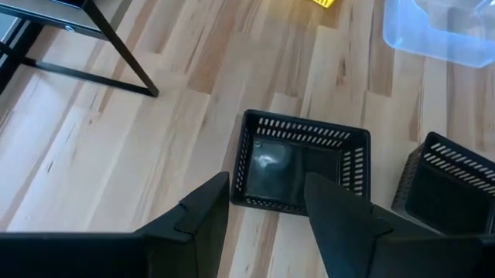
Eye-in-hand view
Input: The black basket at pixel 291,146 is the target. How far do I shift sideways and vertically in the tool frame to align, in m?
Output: right: 0.047 m, down: 0.069 m
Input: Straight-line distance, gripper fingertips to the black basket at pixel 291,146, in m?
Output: 0.241 m
